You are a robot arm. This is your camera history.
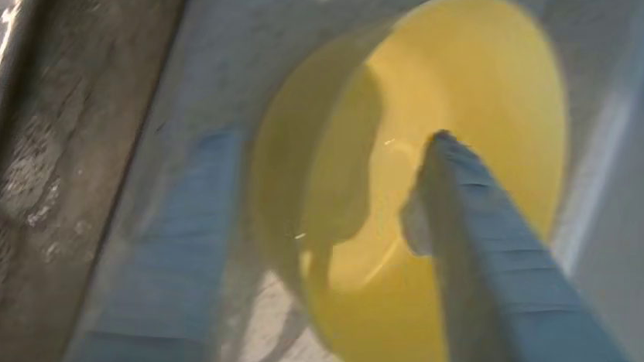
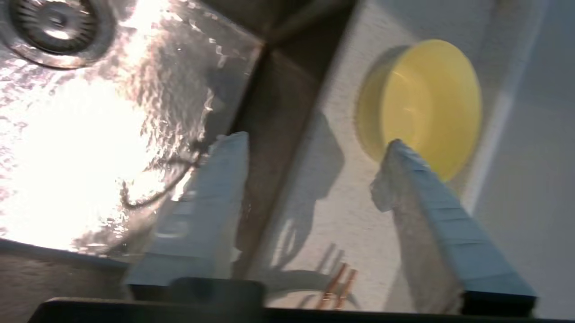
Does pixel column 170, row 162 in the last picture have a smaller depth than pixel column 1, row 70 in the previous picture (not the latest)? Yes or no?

No.

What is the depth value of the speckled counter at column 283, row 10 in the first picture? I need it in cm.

16.7 centimetres.

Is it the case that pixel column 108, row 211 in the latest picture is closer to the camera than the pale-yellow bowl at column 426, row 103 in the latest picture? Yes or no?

No.

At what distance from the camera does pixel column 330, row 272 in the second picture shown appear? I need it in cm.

27.7 centimetres.

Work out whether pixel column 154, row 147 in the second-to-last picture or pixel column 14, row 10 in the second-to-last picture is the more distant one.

Pixel column 14, row 10 in the second-to-last picture.

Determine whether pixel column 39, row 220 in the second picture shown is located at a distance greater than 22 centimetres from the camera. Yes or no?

Yes.

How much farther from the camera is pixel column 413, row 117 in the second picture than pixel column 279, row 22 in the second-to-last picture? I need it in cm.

12.9 centimetres.

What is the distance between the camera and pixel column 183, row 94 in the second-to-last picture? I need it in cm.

15.4 centimetres.

